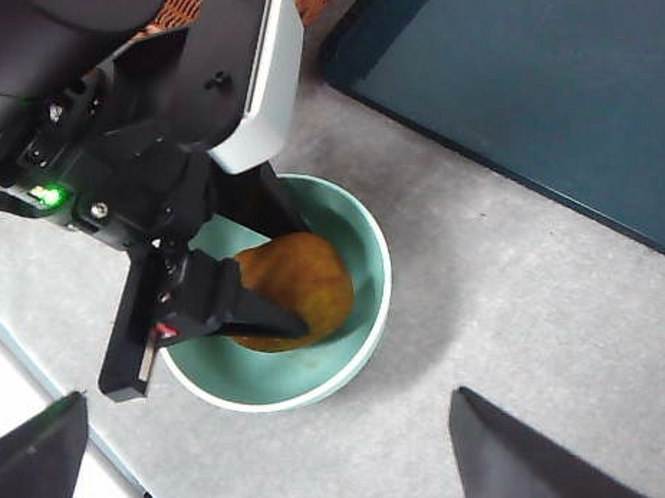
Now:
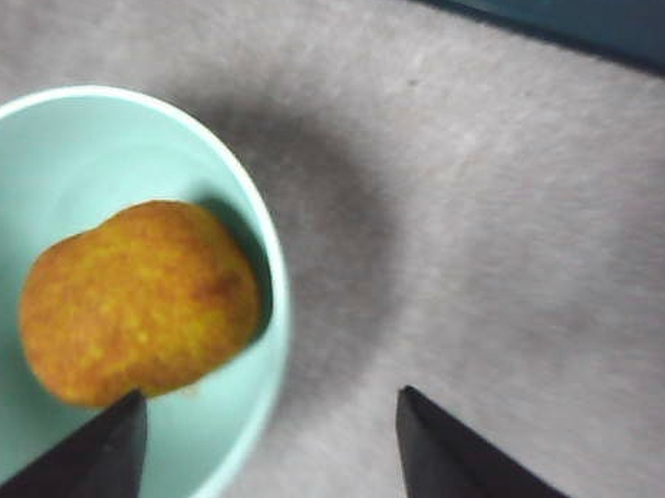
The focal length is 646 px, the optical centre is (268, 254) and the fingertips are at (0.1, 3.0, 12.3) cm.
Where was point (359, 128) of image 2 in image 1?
[445, 234]
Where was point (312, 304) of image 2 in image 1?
[396, 329]
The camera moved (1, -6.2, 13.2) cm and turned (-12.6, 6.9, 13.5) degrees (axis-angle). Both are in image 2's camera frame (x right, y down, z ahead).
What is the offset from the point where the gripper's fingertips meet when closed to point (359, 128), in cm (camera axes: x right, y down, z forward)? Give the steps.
In image 1: (445, 234)
Lens distortion: small
Corrected for the turn = (445, 234) rotated by (12.6, -6.9, -13.5) degrees = (343, 59)
Disparity in y = 59 - 128 = -69 px
Pixels from centre = 59 - 254 = -195 px
Depth = (focal length * move down - pixels from centre * move ahead) / disparity = (646 * (-6.2) - (-195) * 13.2) / (-69) = (-4005.2 - (-2574)) / (-69) = -1431.2 / (-69) = 20.7 cm
Right of the camera = (x - centre x) * depth / focal length = (359 - 268) * 20.7 / 646 = 2.9 cm
Down from the camera = (y - centre y) * depth / focal length = (128 - 254) * 20.7 / 646 = -4.0 cm
From the fingertips = (right, down, depth) - fingertips = (2.9, -4.0, 20.7) - (0.1, 3.0, 12.3) = (2.8, -7.0, 8.4) cm
Between the fingers? no
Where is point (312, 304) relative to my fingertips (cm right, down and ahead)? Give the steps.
In image 1: (396, 329)
Lens distortion: small
Corrected for the turn = (396, 329) rotated by (12.6, -6.9, -13.5) degrees = (314, 165)
Disparity in y = 165 - 304 = -139 px
Pixels from centre = 165 - 254 = -89 px
Depth = (focal length * move down - pixels from centre * move ahead) / disparity = (646 * (-6.2) - (-89) * 13.2) / (-139) = (-4005.2 - (-1174.8)) / (-139) = -2830.4 / (-139) = 20.4 cm
Right of the camera = (x - centre x) * depth / focal length = (312 - 268) * 20.4 / 646 = 1.4 cm
Down from the camera = (y - centre y) * depth / focal length = (304 - 254) * 20.4 / 646 = 1.6 cm
From the fingertips = (right, down, depth) - fingertips = (1.4, 1.6, 20.4) - (0.1, 3.0, 12.3) = (1.3, -1.4, 8.1) cm
Between the fingers? no
